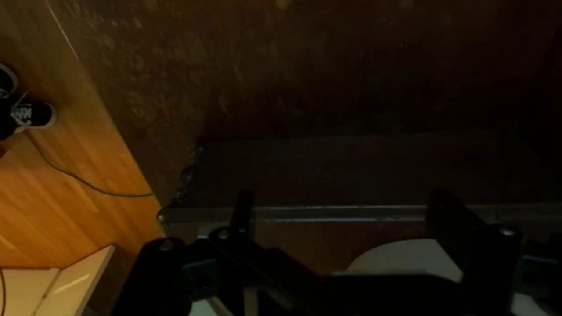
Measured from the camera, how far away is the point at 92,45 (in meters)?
0.317

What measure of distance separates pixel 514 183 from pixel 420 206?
8.9 cm

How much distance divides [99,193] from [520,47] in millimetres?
1863

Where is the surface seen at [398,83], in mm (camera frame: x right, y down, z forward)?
(116, -77, 324)

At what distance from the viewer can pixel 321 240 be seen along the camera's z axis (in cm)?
29.9

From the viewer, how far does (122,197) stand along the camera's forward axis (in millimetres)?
1715

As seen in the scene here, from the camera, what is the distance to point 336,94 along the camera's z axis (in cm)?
33.8

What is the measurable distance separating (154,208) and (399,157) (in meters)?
1.678

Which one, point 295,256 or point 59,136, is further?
point 59,136

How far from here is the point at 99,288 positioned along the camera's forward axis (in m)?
2.412

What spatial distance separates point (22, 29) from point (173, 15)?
125.2 centimetres

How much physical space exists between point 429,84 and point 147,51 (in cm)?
28.2

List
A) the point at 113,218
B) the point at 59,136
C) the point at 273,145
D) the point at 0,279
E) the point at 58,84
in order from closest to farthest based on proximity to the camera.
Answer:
the point at 273,145
the point at 58,84
the point at 59,136
the point at 113,218
the point at 0,279

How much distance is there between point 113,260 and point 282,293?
7.996 feet

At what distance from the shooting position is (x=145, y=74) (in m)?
0.336

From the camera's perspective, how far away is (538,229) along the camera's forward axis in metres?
0.268

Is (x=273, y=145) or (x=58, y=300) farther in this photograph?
(x=58, y=300)

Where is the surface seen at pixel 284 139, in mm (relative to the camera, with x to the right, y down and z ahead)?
(1, -24, 374)

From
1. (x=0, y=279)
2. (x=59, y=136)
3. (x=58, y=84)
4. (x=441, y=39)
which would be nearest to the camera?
(x=441, y=39)

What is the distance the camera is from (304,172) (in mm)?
324

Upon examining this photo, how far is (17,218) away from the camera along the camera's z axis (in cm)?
188.9

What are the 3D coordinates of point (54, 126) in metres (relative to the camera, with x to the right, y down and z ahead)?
(-1.015, -0.149, 1.432)

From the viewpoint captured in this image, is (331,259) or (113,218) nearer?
(331,259)
